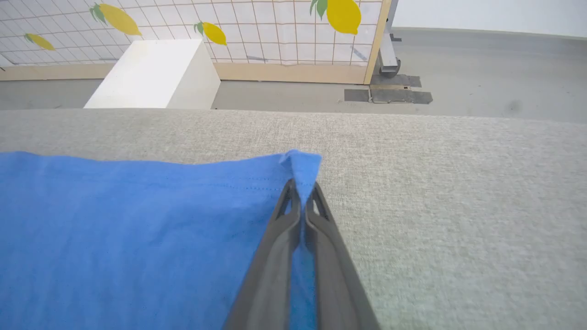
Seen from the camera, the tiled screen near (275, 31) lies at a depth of 0.579 meters.
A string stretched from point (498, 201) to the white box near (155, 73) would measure 0.683 meters.
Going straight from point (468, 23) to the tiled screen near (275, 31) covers 0.585 meters.
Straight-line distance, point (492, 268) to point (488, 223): 0.026 meters.
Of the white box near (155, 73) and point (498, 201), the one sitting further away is the white box near (155, 73).
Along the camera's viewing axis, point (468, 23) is 0.659 meters out.
